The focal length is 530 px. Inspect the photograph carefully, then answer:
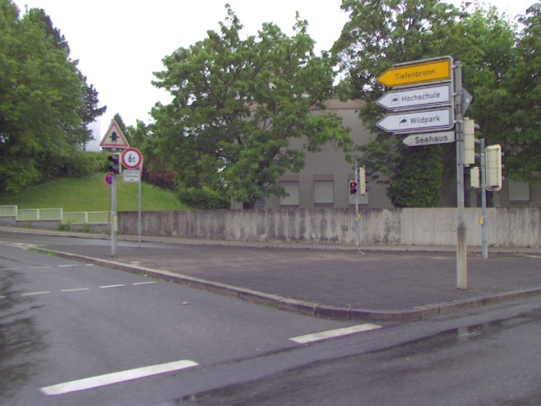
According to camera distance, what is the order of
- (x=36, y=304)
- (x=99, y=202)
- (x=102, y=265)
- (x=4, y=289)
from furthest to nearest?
(x=99, y=202) → (x=102, y=265) → (x=4, y=289) → (x=36, y=304)

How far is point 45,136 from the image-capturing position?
3972cm

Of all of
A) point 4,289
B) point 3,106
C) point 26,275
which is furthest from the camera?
point 3,106

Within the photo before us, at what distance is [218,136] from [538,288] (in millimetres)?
21656

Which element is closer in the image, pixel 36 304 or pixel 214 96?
pixel 36 304

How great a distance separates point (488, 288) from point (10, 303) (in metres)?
8.21

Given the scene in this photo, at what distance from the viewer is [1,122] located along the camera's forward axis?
38658 millimetres

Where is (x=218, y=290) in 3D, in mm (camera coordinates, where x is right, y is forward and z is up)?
(-969, 9949, -1576)

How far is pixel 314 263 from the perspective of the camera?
45.3ft

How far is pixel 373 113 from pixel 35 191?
30.1 m

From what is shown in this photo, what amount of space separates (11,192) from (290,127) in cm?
2739

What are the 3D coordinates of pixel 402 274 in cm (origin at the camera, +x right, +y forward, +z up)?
(286, 1151, -149)

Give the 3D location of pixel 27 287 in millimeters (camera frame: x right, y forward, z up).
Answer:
(-4607, 10083, -1526)

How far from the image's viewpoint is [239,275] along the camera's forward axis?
1100 centimetres

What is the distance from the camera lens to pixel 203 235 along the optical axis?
26.4 m

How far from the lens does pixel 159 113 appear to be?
97.5 feet

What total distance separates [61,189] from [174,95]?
22.6 meters

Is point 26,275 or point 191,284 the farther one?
point 26,275

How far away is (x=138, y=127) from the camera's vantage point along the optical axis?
1114 inches

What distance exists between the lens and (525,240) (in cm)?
2539

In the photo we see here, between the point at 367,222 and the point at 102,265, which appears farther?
the point at 367,222

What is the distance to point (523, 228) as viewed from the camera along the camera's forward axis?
999 inches

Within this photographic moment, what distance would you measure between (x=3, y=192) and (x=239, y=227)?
2675 cm
